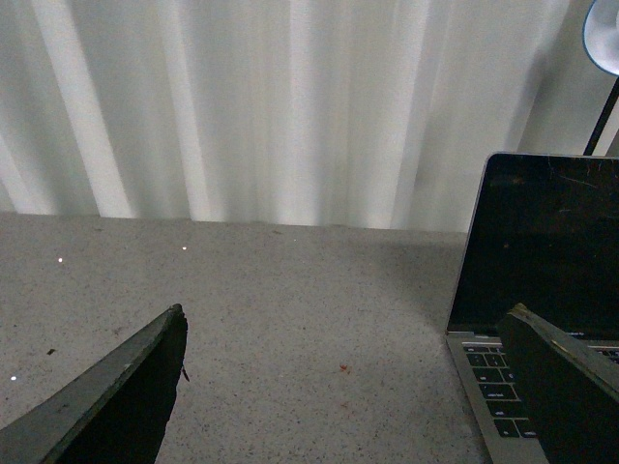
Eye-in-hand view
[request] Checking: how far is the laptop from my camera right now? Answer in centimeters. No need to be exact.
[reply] From the viewpoint of this photo, the laptop is 38 centimeters away.
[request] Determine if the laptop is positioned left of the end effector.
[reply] No.
